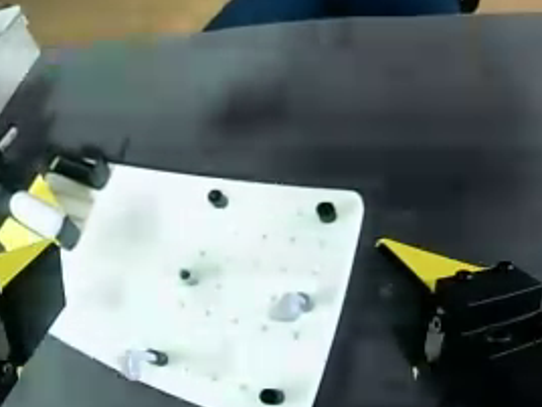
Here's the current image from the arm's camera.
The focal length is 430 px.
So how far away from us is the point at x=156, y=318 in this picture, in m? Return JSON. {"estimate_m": 0.28}
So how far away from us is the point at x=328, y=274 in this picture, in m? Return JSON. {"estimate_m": 0.26}
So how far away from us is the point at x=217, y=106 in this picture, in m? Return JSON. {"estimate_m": 0.37}
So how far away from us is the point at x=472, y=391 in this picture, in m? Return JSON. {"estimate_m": 0.06}
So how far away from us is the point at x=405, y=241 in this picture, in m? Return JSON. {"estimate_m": 0.26}
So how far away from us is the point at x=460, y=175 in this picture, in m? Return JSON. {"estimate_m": 0.27}
